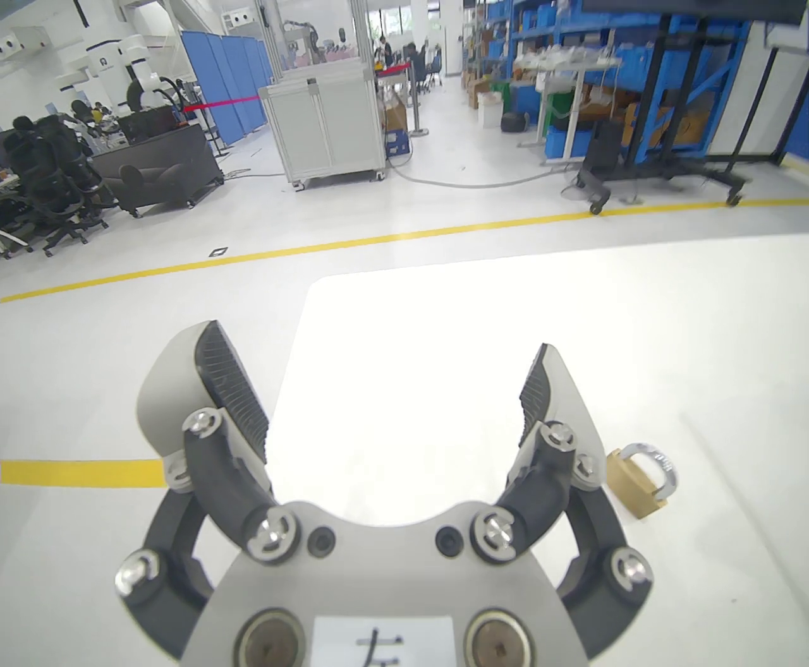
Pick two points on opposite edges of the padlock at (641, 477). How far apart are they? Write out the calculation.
Physical size ≈ 4.5 cm
Endpoints: (622, 449), (662, 507)
Size in pixels = √((662 - 622)² + (507 - 449)²) = 70 px
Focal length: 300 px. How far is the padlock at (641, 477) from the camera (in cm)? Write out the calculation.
Distance = focal length · physical size / size in pixels = 300 · 4.5 / 70 = 19.3 cm
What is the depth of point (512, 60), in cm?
440.1
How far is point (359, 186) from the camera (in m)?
2.87
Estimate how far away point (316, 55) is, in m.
2.45
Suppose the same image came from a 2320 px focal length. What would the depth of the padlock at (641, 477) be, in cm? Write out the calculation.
Distance = focal length · physical size / size in pixels = 2320 · 4.5 / 70 = 149.1 cm
